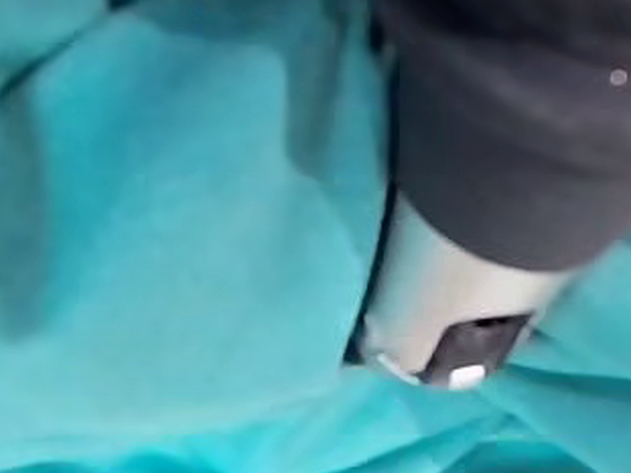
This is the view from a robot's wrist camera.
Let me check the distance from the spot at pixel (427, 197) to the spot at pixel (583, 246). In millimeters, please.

16 mm

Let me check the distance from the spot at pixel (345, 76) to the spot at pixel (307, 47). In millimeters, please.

5 mm

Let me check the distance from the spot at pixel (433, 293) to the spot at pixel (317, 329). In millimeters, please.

15 mm

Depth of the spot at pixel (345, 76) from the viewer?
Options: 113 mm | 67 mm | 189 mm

67 mm

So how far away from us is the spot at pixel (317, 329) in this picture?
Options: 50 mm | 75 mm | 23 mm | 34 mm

75 mm

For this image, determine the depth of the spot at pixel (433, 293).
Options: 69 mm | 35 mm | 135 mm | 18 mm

69 mm

